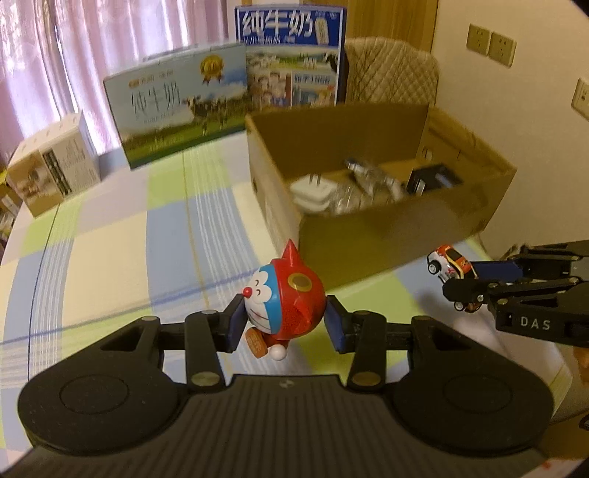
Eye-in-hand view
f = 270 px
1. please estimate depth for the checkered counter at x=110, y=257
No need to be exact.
0.34 m
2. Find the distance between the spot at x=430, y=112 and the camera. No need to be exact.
0.41 m
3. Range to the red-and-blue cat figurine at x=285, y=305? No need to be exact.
0.13 m
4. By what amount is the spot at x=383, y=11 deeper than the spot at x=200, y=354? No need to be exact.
0.47 m
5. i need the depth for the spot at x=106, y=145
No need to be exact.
1.19 m
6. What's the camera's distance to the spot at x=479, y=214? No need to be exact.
0.32 m
